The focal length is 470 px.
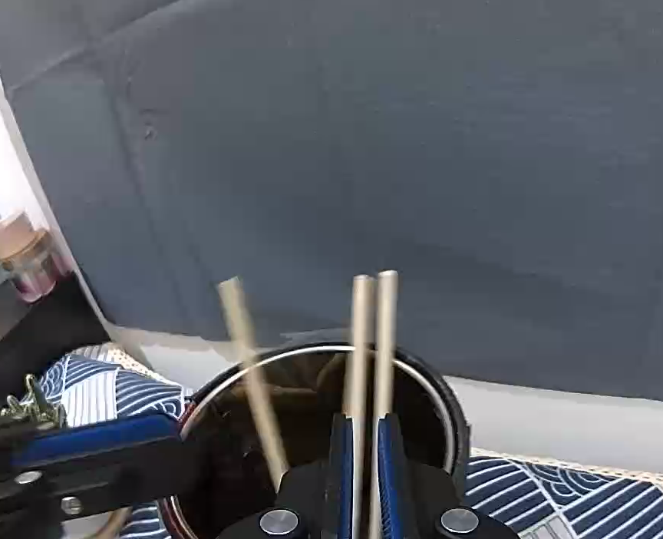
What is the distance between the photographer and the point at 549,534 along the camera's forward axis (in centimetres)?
23.5

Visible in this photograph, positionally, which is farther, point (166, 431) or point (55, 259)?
point (55, 259)

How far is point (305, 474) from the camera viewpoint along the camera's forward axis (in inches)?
3.70

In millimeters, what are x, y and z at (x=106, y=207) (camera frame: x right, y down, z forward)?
(-222, -64, 427)

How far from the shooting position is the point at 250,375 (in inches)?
7.20

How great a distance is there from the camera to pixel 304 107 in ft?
0.919

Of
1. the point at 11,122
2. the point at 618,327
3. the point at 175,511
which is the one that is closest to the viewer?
the point at 175,511

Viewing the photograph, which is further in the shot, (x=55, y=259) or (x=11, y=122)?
(x=55, y=259)

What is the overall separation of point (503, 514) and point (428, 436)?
15.5 cm

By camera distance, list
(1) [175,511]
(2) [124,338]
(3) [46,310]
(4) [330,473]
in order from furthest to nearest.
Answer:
(2) [124,338] > (3) [46,310] > (1) [175,511] > (4) [330,473]

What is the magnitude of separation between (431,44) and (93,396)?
43.5 cm

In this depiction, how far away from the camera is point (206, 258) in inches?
15.78

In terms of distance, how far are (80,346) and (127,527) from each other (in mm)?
311

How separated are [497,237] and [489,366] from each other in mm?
112

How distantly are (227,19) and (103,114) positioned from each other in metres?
0.161

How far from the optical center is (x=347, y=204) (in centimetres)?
30.9

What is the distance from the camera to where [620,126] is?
205 mm

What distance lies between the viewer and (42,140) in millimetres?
417

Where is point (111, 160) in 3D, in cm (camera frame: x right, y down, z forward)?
(-19.7, -10.1, 38.5)

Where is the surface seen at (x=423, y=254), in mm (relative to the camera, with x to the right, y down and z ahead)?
(60, -10, 305)

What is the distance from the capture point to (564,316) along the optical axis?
0.931 feet

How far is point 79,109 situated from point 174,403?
0.281 metres
